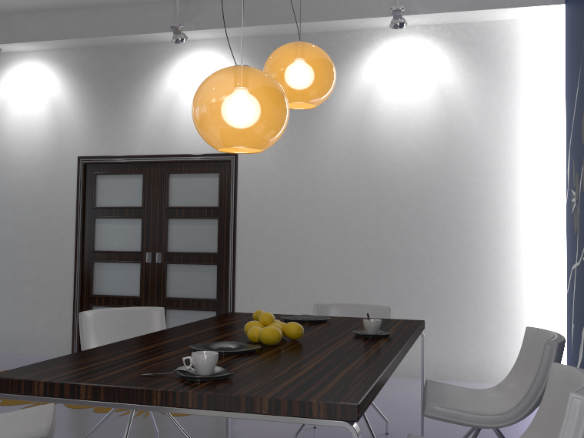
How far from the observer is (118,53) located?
703 cm

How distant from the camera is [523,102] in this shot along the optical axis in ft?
19.5

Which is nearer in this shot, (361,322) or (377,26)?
(361,322)

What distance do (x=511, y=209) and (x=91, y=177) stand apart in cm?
416

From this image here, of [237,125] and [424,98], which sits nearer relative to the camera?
[237,125]

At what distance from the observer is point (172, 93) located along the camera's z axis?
6849 mm

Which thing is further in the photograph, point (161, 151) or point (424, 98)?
point (161, 151)

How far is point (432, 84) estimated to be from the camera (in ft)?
20.2

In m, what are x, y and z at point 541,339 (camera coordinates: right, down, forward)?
(1.15, 0.56, 3.15)

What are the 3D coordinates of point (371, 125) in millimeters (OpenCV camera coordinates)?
(734, -869, 6289)

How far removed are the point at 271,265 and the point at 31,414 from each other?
386 cm

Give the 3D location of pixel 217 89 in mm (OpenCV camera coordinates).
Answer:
(-258, -447, 2358)

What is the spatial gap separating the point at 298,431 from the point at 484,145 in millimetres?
3227

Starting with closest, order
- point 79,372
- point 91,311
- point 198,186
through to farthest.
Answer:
point 79,372 → point 91,311 → point 198,186

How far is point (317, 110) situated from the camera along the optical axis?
6.43m

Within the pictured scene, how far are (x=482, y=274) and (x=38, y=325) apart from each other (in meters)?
4.51

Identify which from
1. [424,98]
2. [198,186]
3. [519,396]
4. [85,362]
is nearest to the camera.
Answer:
[85,362]

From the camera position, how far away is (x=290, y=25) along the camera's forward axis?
6266 millimetres

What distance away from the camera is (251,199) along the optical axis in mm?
6580

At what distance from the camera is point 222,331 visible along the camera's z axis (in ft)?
10.3

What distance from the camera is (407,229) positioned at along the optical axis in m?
6.17

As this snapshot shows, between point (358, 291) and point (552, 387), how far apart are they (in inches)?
158

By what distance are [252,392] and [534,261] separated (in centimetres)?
456
